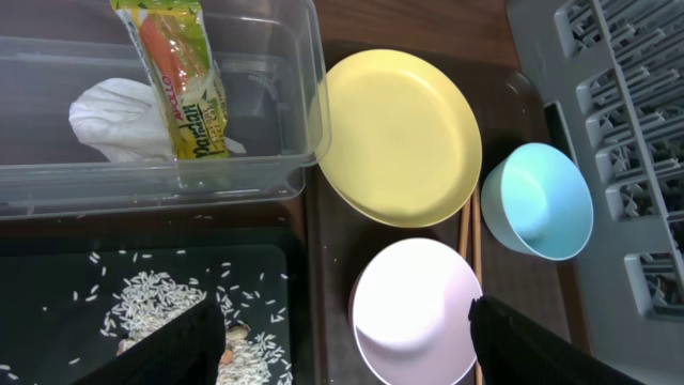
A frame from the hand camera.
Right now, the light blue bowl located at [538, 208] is 36.8 cm from the gripper tips.
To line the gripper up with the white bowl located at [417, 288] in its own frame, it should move 6.7 cm right and 14.7 cm down.
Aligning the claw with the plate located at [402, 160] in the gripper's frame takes 5.8 cm right and 5.3 cm down.
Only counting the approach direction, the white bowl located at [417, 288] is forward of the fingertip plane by 17.8 cm.
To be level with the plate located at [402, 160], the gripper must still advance 25.9 cm.
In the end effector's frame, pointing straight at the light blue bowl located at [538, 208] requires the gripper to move down.
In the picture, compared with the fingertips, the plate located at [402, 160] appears higher.
